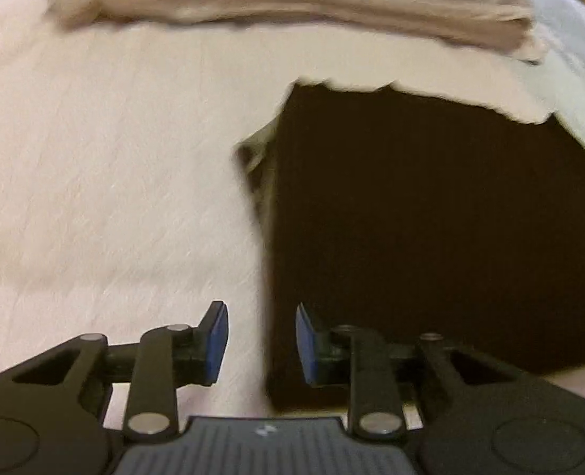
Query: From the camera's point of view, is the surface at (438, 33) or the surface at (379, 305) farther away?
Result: surface at (438, 33)
